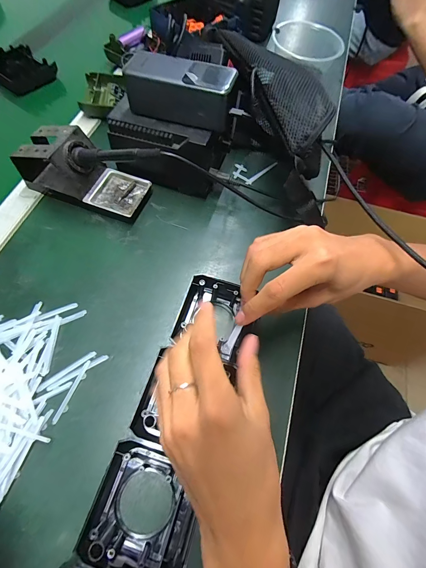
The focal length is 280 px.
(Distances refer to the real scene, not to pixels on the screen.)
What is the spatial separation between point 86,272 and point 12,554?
0.270m

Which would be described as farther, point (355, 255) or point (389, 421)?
point (389, 421)

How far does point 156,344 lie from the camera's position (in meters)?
0.322

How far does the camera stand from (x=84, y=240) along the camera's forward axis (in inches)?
14.94

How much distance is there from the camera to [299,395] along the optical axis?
453 millimetres

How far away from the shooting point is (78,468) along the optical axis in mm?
270

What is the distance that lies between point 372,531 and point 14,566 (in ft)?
1.142

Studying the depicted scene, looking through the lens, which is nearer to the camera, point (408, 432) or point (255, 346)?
point (255, 346)

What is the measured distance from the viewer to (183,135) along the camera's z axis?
1.155 feet

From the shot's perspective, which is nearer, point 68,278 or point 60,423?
point 60,423

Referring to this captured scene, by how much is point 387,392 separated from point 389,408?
0.026 m

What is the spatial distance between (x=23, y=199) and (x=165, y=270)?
0.230 metres

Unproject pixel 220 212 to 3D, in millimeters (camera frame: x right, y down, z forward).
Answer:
(10, -105, 416)

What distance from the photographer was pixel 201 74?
319 millimetres

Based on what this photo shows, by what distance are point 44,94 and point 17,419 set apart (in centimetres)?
58.3

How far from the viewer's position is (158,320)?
0.336m

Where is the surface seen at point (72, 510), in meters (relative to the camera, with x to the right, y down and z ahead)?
(-0.128, 0.207, 0.259)

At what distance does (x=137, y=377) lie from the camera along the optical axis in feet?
1.008

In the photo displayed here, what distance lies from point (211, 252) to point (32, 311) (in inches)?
8.79

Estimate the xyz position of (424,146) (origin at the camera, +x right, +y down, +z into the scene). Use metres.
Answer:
(0.506, -0.329, 0.678)

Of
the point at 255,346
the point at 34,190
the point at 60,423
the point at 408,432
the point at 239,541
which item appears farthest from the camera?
the point at 34,190

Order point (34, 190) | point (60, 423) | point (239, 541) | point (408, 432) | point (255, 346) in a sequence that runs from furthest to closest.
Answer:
point (34, 190), point (408, 432), point (60, 423), point (255, 346), point (239, 541)

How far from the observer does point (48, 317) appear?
32.5cm
